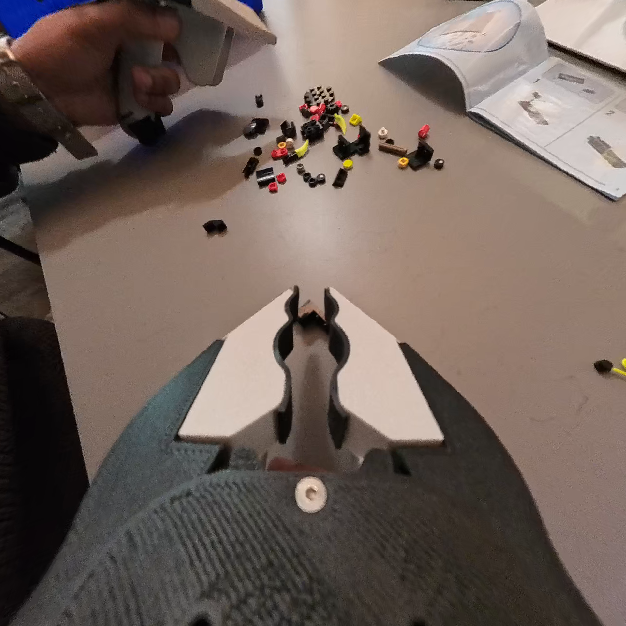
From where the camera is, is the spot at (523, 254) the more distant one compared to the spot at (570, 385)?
yes
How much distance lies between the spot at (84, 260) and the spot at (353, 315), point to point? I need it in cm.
25.5 cm
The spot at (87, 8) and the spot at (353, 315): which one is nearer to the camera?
the spot at (353, 315)
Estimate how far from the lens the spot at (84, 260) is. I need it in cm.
23.1 cm
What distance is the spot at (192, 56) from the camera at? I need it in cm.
21.9 cm
